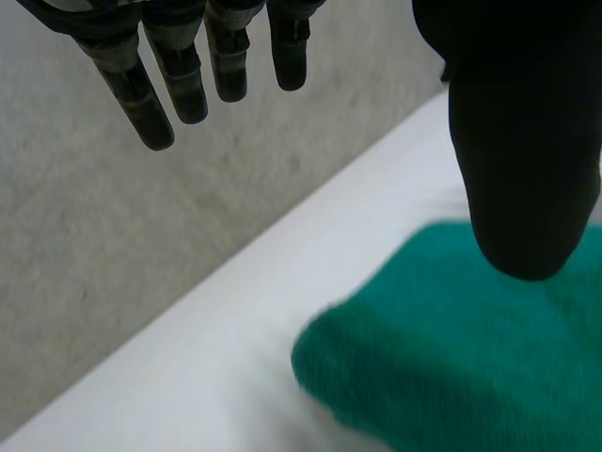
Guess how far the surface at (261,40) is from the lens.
approx. 67.0 cm

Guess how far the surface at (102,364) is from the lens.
approx. 56.3 cm

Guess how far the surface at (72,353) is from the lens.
approx. 55.1 cm

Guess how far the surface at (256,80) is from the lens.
approx. 66.9 cm

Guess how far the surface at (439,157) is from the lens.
approx. 55.5 cm

